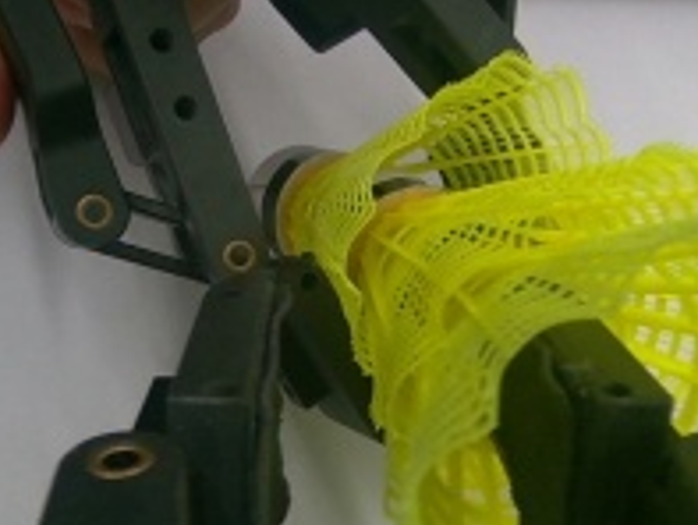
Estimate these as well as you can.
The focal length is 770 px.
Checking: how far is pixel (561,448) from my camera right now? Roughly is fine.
roughly 3 in
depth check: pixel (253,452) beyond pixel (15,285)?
nope
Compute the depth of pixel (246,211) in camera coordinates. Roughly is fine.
roughly 5 in
